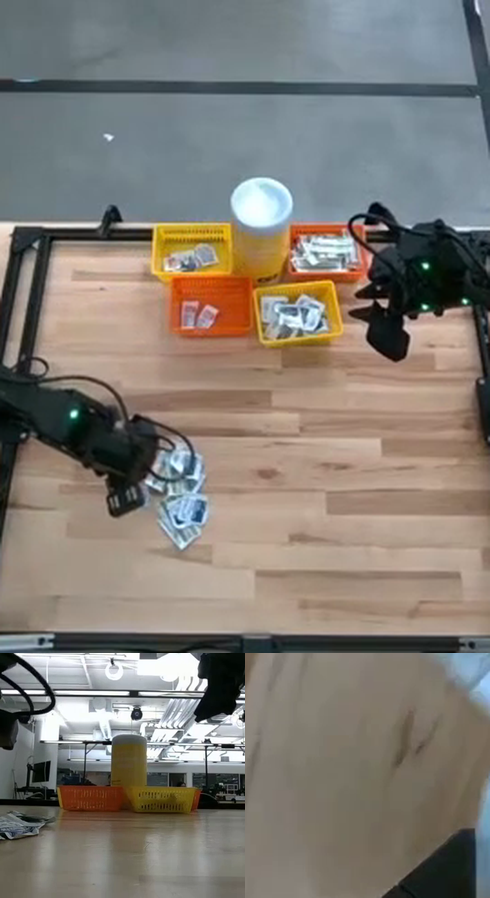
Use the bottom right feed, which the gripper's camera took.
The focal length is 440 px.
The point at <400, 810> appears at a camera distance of 11.0 centimetres.
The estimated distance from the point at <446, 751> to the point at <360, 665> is 2.8 centimetres.
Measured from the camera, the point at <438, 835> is 11.1 centimetres away.
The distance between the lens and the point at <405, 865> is 11.2 centimetres.
